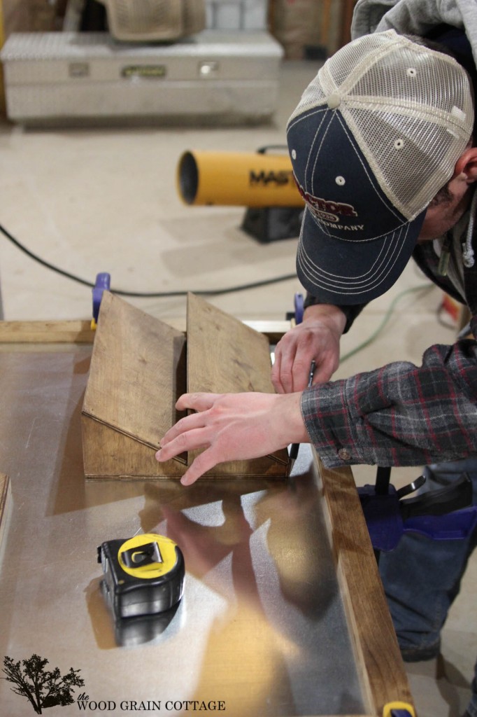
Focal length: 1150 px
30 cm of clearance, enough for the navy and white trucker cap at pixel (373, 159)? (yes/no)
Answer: yes
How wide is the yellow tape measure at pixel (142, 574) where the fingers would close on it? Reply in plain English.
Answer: Somewhere near 7.6 cm.
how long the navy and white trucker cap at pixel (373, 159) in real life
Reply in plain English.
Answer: About 27.3 cm, I think.
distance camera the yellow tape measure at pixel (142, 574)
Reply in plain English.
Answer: It's roughly 108.4 cm from the lens.
